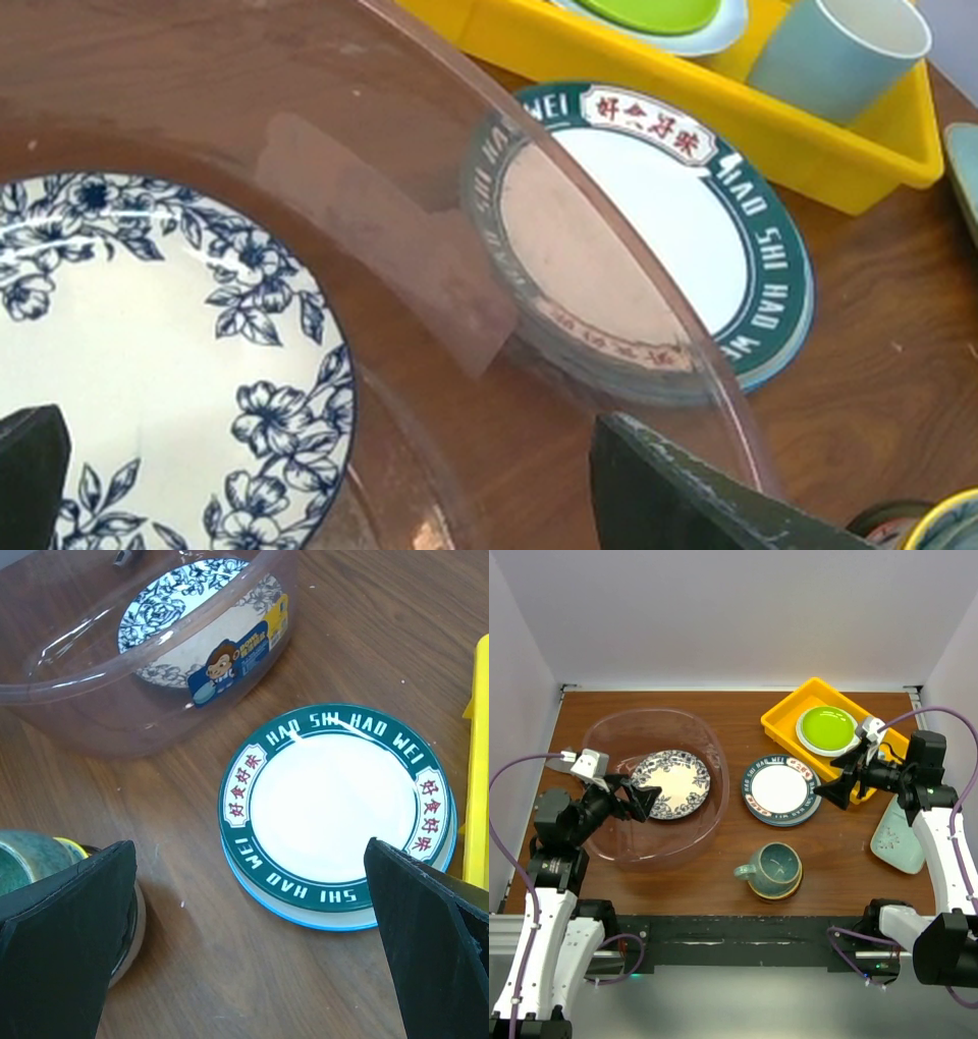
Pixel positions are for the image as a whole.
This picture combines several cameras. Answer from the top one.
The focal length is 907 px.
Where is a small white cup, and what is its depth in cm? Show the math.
Location: (839, 45)
Edge pixels: (790, 13), (893, 88)
Size in pixels = √((893 − 790)² + (88 − 13)²) = 127 px
Actual size ≈ 7.7 cm
Depth = focal length × actual size ÷ size in pixels = 907 × 7.7 ÷ 127 = 55.0 cm
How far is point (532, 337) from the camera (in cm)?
36.4
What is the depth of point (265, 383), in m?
0.405
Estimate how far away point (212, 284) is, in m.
0.425
